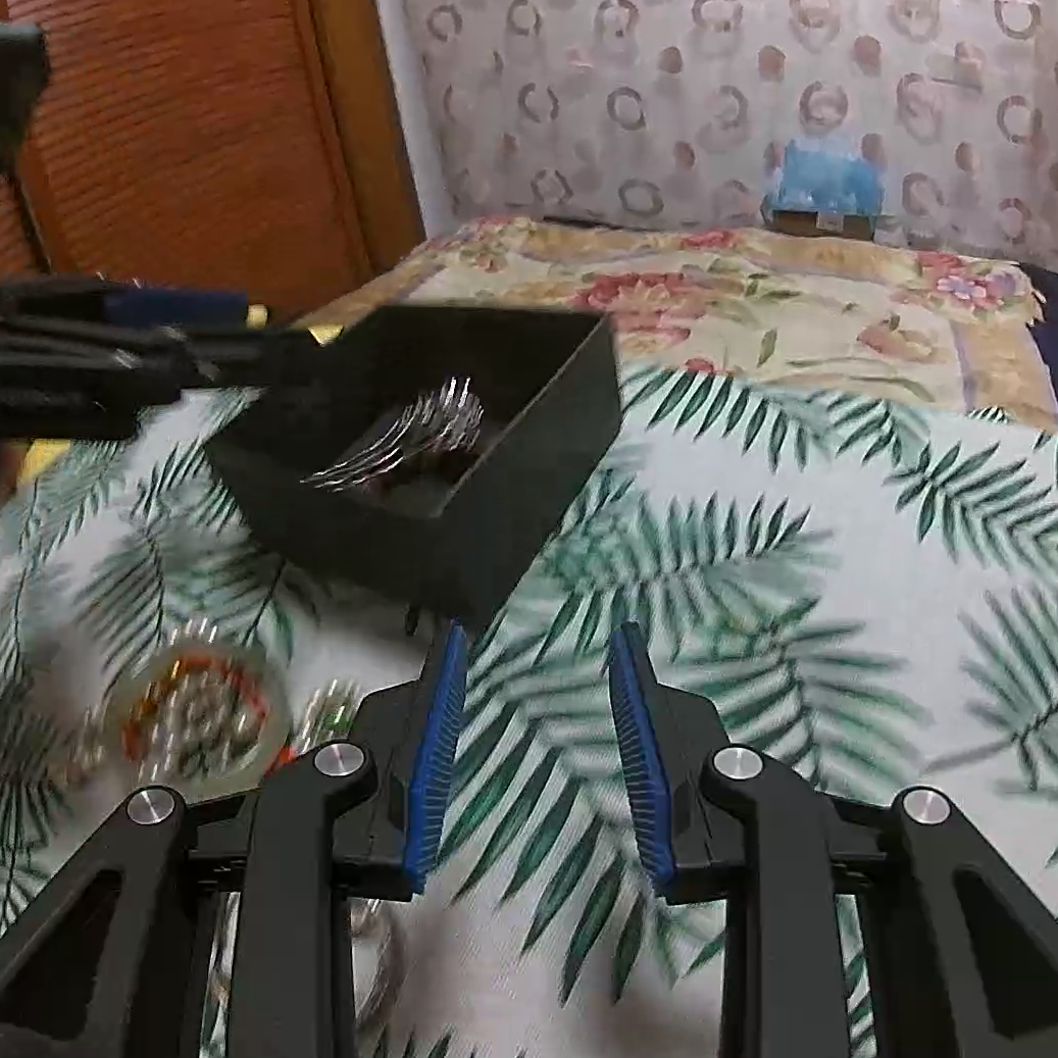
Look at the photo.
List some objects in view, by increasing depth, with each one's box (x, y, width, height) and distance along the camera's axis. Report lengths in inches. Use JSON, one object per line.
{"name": "black storage box", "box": [206, 305, 415, 332], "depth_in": 11.0}
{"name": "blue tissue pack", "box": [768, 141, 117, 77], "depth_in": 63.9}

